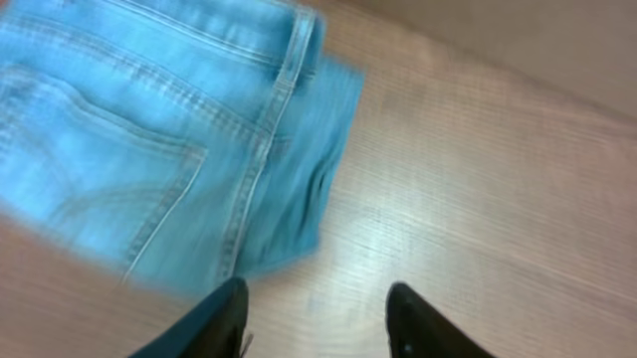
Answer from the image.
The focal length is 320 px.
> Was the camera aimed too far left to have the stitched pocket centred?
No.
> Which half of the frame is the worse place to drop a tool that must not touch the stitched pocket, right or left?
Left.
> Which side of the light blue jeans at x=177, y=100 would you tap to send it toward the middle of the picture, left or right?
Left.
